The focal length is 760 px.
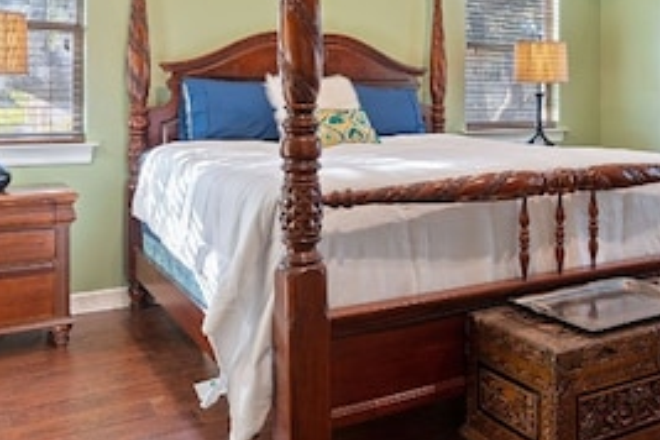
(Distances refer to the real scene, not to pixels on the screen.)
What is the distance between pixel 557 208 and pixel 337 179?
2.47ft

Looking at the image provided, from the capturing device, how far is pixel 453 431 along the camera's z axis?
2.68m

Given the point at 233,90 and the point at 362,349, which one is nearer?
the point at 362,349

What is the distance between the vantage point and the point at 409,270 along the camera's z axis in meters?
2.36

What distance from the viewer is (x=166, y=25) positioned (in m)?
4.30

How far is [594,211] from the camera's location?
2.59 meters

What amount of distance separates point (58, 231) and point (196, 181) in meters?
1.04

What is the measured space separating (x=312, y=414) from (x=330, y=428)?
8 cm

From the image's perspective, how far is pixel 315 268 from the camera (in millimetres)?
2140

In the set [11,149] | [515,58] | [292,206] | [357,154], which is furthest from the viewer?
[515,58]

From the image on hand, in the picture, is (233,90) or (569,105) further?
(569,105)

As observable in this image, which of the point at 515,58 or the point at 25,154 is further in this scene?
the point at 515,58

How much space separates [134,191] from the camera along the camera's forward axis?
13.8 ft

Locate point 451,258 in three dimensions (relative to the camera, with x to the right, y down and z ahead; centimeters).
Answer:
(39, 12, 241)

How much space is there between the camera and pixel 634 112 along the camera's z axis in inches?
217

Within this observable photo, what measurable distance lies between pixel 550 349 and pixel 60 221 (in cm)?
245

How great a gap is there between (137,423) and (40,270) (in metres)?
1.12

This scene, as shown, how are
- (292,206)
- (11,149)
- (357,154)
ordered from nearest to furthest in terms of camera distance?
(292,206), (357,154), (11,149)

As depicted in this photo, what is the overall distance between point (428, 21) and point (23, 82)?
97.8 inches

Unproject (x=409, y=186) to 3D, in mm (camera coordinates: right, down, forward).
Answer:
(234, -101, 2202)

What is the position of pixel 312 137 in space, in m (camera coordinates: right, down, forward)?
(-0.04, -0.23, 2.11)

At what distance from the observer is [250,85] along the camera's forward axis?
429cm

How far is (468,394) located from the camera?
2414mm
